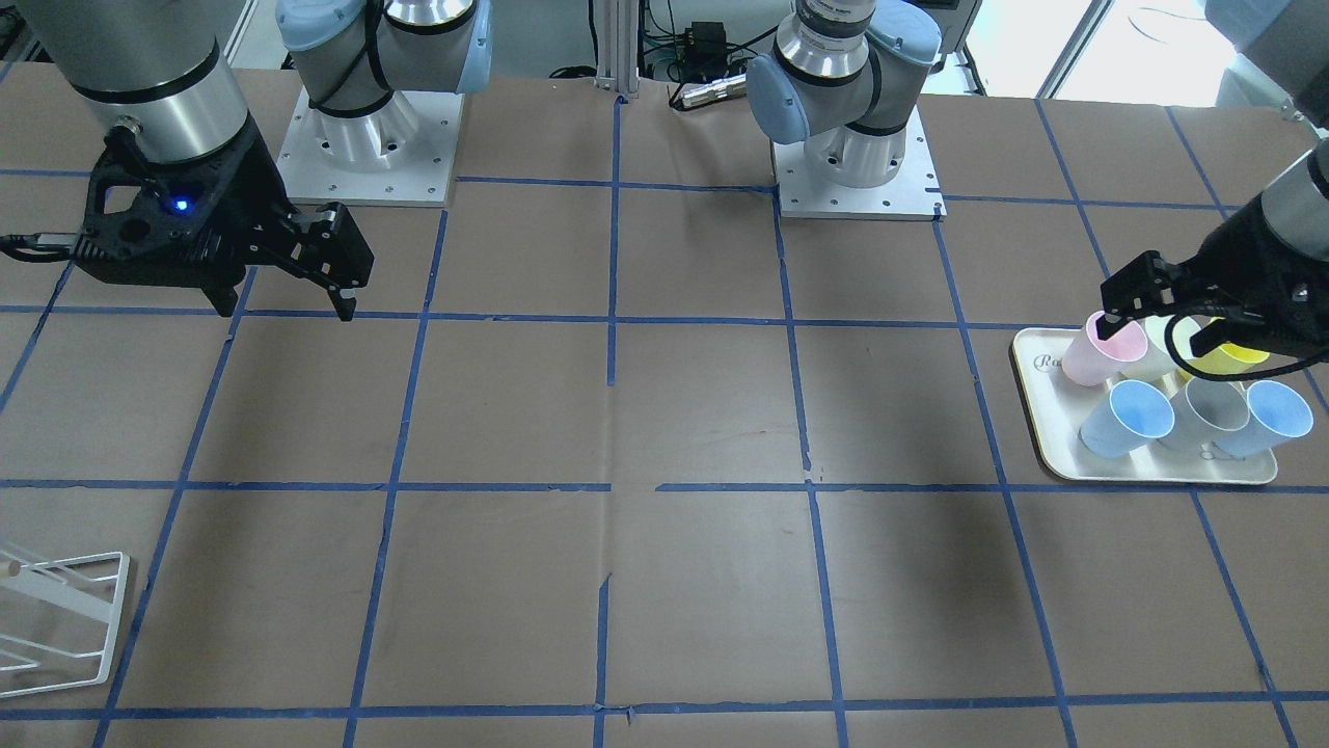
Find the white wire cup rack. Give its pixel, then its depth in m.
(58, 618), 0.744 m
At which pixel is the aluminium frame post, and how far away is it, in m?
(618, 21), 1.090 m
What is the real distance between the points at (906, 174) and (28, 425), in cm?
121.3
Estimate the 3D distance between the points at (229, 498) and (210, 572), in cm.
8.7
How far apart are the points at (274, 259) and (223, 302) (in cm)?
9.3
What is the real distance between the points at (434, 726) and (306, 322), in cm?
53.4
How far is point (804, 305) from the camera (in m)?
0.99
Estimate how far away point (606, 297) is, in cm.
98.9
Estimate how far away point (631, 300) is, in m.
0.99
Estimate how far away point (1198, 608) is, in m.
0.82
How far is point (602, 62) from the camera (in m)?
1.15
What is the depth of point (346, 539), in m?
0.81
